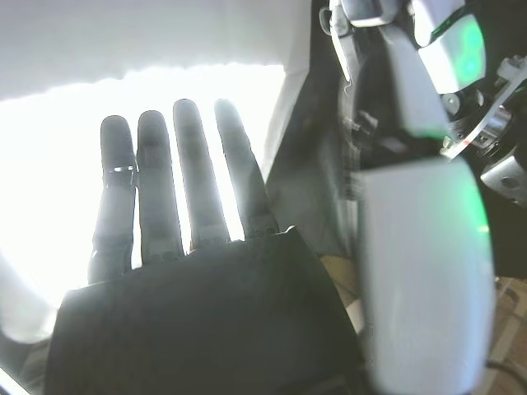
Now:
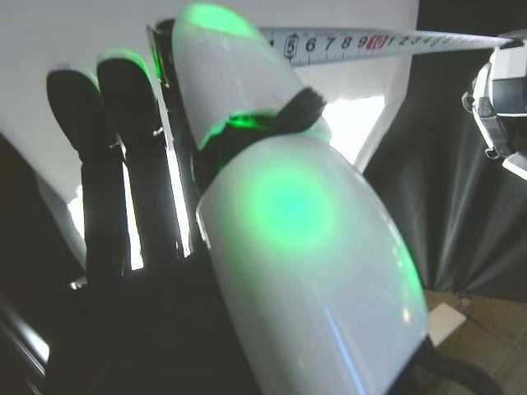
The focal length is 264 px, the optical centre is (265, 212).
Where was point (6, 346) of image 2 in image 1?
out of view
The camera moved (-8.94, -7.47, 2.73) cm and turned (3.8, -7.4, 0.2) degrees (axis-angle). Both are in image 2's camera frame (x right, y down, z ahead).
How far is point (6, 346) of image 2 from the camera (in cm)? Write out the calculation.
Match in image 1: out of view, so can't triangulate
Depth by eye ≈ 36.1 cm
